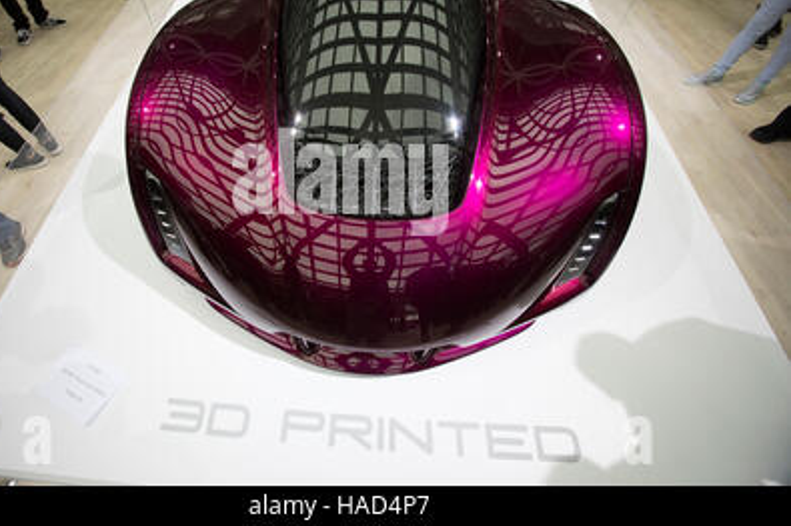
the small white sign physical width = 0.26 m
